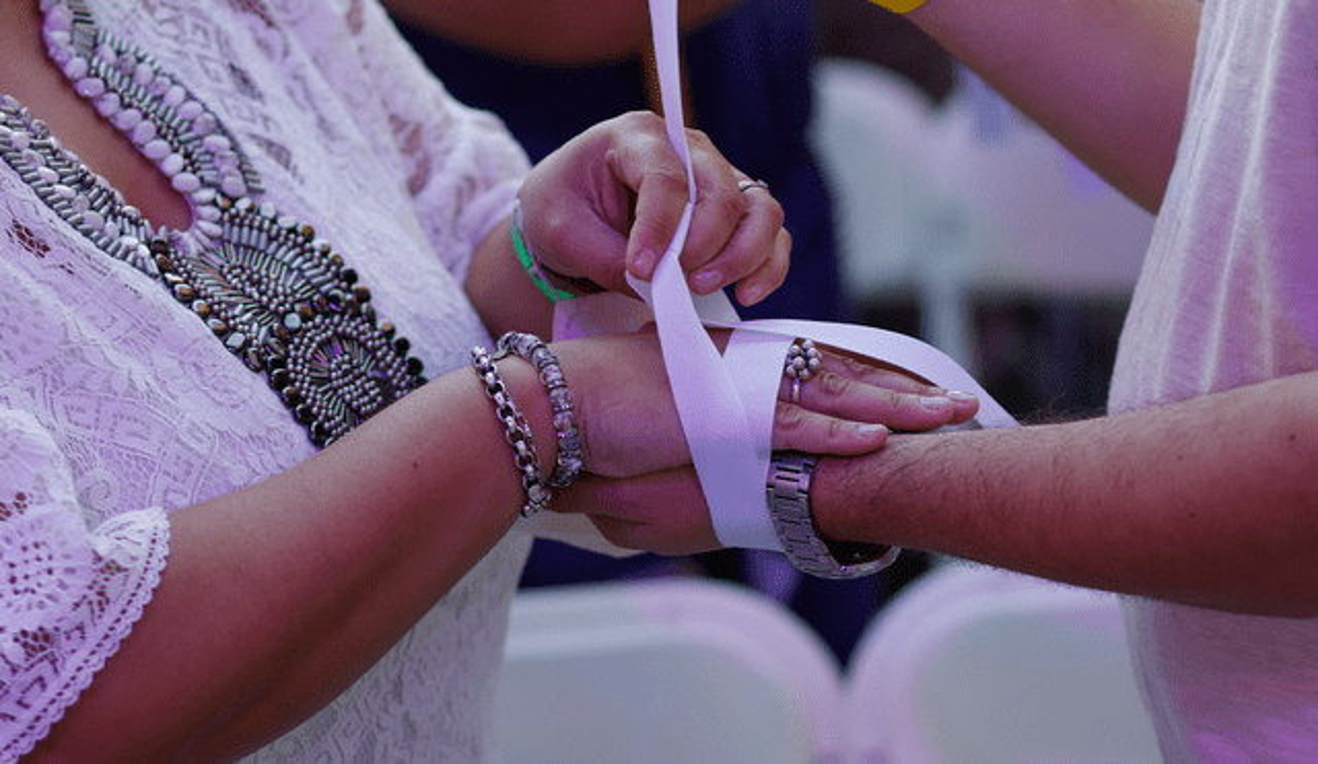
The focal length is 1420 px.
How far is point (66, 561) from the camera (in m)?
0.439
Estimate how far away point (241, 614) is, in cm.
47.0
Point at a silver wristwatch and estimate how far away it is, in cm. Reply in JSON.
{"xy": [804, 526], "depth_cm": 54.8}
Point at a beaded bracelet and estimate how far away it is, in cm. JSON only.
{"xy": [513, 433], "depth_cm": 53.3}
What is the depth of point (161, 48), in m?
0.600
